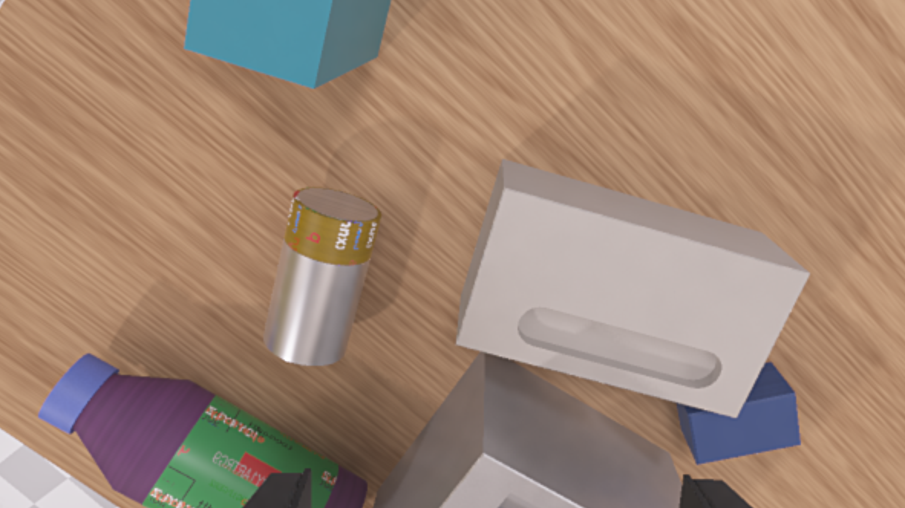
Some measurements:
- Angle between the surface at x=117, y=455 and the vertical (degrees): 63 deg
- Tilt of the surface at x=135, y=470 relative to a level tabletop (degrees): 8 deg
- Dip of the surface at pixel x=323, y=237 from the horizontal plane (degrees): 0 deg
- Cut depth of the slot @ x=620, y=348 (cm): 0.6cm
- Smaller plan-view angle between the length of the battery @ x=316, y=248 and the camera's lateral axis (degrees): 74 deg
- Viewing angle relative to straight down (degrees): 21 deg
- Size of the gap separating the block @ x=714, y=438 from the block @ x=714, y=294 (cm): 0.7cm
